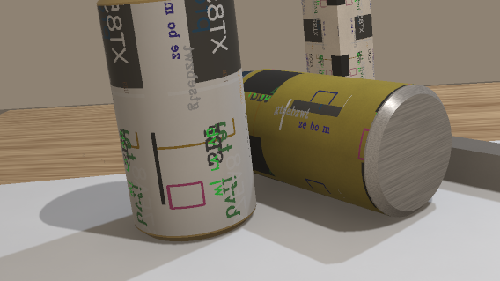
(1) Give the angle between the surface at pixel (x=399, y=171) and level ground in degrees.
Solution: 90°
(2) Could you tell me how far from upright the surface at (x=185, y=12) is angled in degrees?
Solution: 0°
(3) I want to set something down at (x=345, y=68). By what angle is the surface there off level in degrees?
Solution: 89°
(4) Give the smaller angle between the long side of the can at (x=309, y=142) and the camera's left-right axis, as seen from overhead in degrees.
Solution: 52°
